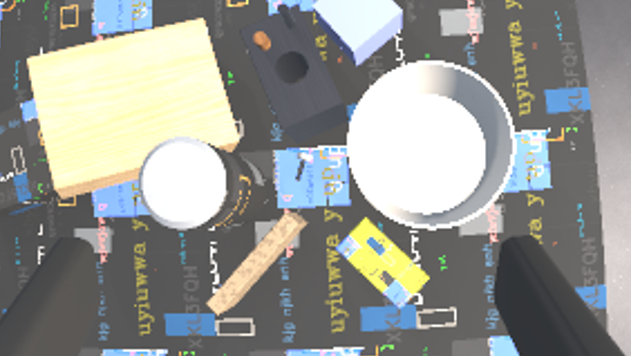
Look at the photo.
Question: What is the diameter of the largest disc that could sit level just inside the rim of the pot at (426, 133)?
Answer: 4.2 inches

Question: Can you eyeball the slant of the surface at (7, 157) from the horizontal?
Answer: 0 deg

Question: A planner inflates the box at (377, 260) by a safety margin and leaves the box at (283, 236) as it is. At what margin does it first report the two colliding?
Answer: 1.1 inches

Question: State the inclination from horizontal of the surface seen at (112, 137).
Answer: 23 deg

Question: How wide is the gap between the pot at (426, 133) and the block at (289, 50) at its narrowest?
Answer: 0.3 inches

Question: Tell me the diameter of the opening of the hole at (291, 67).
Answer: 0.9 inches

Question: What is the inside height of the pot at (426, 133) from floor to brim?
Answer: 2.5 inches

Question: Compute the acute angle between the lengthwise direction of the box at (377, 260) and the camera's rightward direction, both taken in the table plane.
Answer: 44 deg

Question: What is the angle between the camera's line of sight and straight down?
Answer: 7 deg

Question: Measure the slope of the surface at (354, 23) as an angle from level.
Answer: 0 deg

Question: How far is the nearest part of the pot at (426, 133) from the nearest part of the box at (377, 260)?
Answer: 0.6 inches

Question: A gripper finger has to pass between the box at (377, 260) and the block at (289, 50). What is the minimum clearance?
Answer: 2.8 inches

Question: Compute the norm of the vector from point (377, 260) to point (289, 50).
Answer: 6.2 inches

